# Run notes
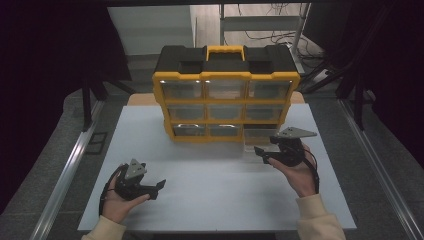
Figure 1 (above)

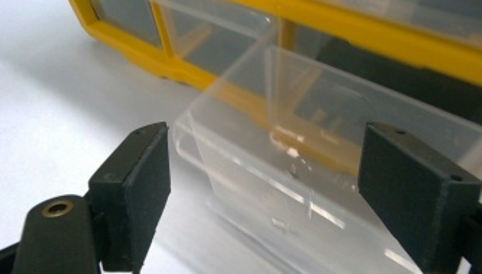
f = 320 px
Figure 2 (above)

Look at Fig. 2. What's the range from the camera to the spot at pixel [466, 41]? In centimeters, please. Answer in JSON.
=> {"result_cm": 13.3}
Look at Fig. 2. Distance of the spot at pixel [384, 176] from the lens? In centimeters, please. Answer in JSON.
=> {"result_cm": 9.1}
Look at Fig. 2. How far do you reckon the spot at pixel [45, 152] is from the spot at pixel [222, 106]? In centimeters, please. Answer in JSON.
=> {"result_cm": 19.0}
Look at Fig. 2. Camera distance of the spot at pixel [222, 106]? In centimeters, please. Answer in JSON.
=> {"result_cm": 17.0}
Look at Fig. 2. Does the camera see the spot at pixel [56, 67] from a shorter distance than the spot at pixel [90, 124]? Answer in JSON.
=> {"result": false}
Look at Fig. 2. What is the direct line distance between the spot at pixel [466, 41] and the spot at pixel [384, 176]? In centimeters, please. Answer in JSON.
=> {"result_cm": 8.6}
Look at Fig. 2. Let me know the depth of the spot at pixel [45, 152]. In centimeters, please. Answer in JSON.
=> {"result_cm": 26.9}
